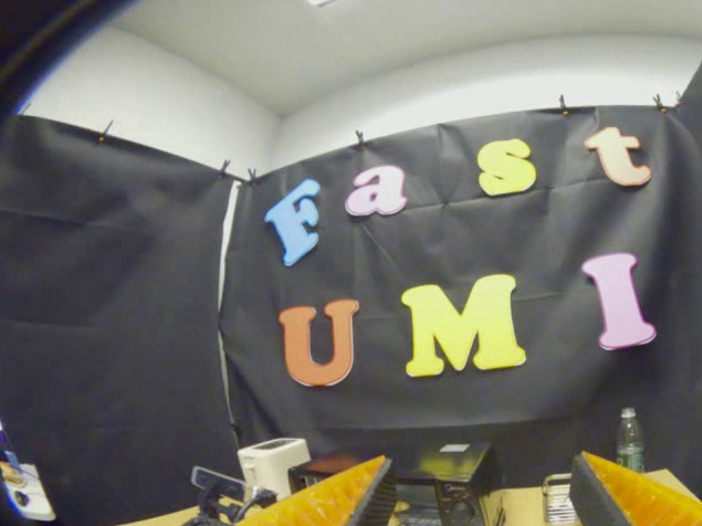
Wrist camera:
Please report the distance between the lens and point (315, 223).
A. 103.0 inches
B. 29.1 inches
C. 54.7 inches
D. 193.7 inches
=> C
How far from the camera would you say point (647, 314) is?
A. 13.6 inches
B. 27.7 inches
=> B
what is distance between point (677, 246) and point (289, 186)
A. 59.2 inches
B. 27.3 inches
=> A
